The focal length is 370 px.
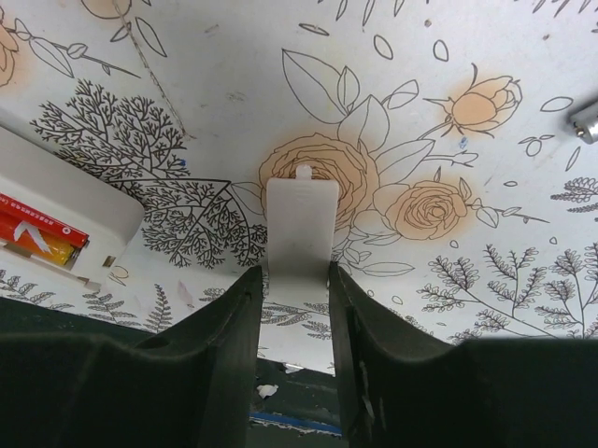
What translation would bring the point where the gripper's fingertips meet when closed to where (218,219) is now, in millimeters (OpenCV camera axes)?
(-28, -22, -15)

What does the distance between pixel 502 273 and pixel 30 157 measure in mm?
174

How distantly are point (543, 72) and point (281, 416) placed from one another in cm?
23.1

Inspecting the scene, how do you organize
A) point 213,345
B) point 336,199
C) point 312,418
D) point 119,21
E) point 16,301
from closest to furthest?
point 213,345 → point 119,21 → point 336,199 → point 16,301 → point 312,418

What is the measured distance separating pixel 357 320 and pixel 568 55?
90mm

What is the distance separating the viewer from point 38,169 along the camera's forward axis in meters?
0.108

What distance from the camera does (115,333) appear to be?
0.184m

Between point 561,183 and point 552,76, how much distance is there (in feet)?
0.129

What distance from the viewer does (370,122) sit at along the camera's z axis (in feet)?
0.360

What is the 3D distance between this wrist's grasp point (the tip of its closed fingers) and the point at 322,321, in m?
0.035

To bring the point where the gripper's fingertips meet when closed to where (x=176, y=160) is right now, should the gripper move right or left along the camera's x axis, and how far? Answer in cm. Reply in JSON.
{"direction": "left", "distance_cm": 3.8}

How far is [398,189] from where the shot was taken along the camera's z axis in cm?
12.5

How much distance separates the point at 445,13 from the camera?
91 mm

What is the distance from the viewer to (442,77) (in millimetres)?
101

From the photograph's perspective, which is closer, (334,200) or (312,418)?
(334,200)

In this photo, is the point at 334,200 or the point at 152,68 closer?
the point at 152,68

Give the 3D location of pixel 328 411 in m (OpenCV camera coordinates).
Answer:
(0.019, 0.117, 0.234)

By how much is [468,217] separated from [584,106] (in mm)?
46

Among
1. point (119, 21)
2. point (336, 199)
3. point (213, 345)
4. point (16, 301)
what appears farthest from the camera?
point (16, 301)

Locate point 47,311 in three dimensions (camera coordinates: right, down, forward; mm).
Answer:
(-121, 40, 175)

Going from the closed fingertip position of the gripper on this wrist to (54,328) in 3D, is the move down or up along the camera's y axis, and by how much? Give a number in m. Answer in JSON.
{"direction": "down", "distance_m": 0.033}

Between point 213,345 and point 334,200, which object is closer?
point 213,345

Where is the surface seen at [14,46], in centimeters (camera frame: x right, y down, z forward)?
(-7.6, -4.9, 9.7)

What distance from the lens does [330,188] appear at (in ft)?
0.400

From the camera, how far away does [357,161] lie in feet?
0.387

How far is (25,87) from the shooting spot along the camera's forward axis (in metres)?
0.104

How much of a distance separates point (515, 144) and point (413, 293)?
7.3 cm
